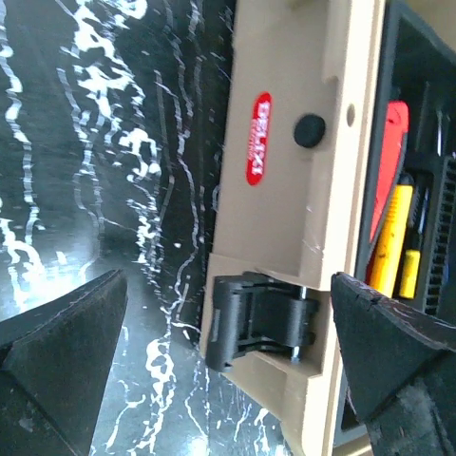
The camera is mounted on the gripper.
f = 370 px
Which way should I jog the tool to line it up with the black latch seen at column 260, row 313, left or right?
right
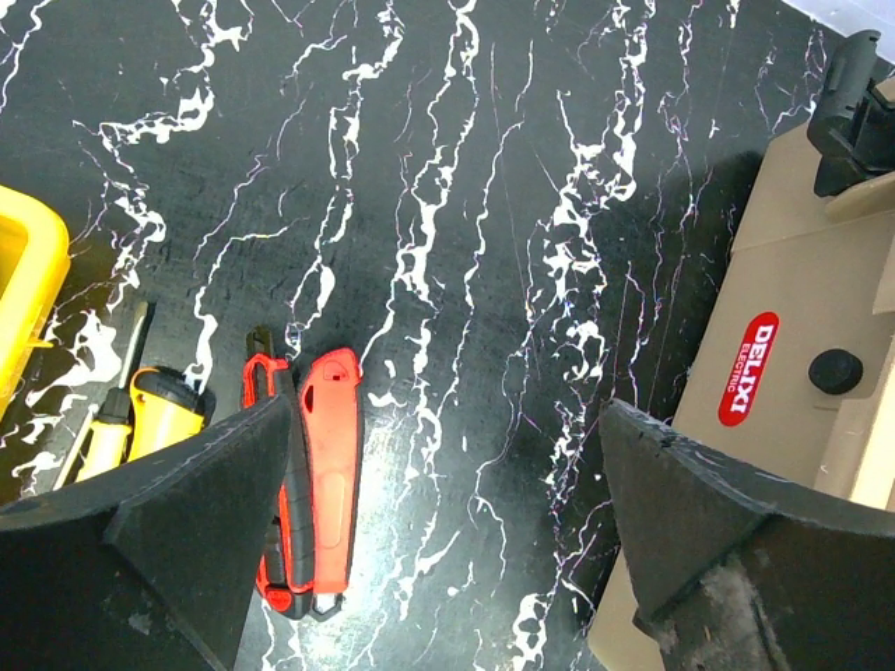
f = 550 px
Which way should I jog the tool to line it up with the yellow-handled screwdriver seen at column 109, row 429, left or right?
left
